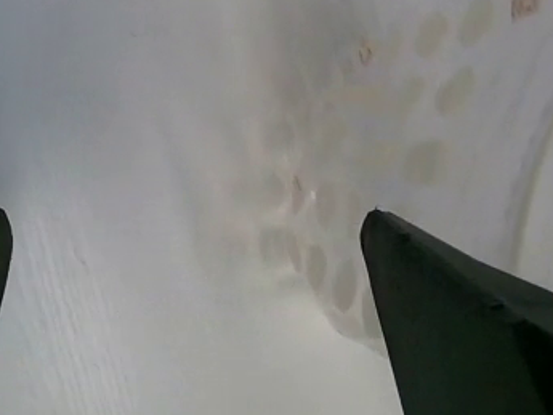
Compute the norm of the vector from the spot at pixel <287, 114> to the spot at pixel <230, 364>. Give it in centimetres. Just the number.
18.3
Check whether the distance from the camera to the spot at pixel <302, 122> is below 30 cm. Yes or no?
No.
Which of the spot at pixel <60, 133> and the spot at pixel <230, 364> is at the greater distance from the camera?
spot at pixel <230, 364>
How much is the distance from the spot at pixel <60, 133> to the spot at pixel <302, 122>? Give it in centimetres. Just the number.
18.0
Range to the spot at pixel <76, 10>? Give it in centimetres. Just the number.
37.6
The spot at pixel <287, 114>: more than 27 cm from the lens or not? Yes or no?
Yes.
